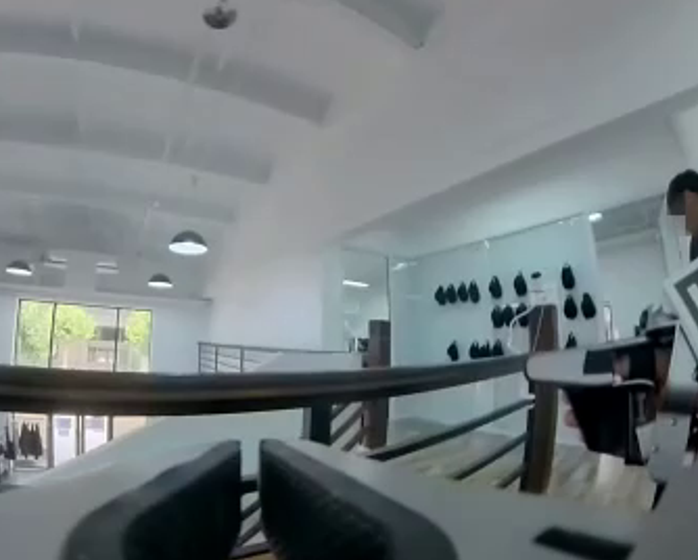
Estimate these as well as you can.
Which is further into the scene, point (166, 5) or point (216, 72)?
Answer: Point (216, 72).
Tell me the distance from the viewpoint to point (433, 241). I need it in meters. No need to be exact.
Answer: Roughly 4.6 m.
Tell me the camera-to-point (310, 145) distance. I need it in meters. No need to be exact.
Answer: Roughly 3.8 m.
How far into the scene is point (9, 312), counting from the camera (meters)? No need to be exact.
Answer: Roughly 3.5 m.
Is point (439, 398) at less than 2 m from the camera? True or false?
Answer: False.
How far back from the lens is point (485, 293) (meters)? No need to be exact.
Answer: Roughly 4.1 m.
